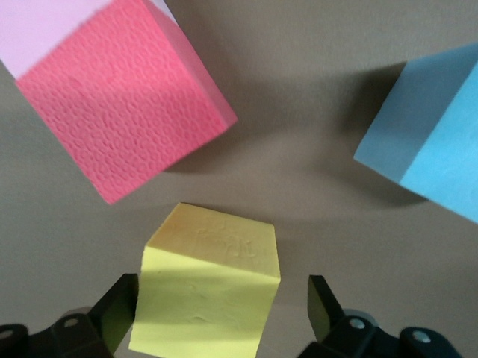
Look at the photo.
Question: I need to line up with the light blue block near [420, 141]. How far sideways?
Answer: Right by 80 mm.

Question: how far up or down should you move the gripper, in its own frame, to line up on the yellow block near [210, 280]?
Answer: Up by 22 mm.

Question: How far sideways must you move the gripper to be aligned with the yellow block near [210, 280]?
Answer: Left by 3 mm.

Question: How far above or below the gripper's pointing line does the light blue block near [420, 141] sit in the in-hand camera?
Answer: Up by 82 mm.

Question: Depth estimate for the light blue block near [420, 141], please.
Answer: 111 mm.

